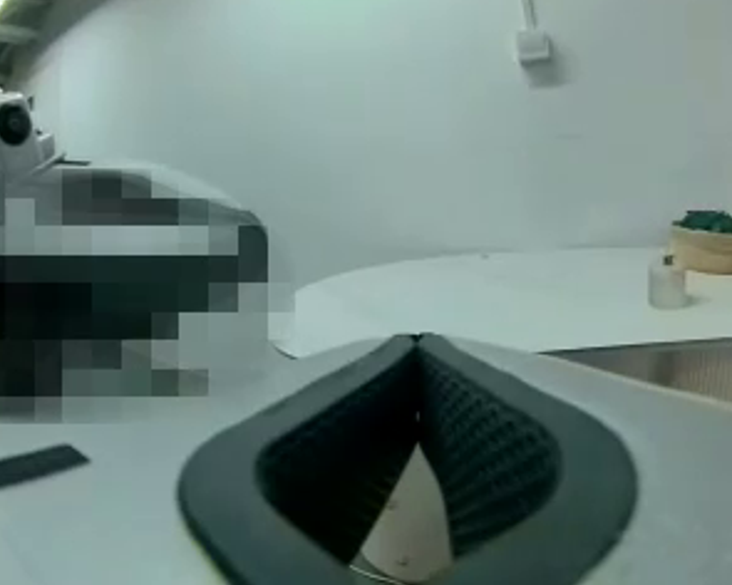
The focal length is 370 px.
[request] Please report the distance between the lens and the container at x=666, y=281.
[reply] That's 0.548 metres.
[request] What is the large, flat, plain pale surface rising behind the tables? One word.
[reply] Wall
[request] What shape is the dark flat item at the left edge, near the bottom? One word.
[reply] Rectangular
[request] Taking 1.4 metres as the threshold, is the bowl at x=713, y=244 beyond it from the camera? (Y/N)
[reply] N
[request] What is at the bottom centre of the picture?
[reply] Dark gripper fingers
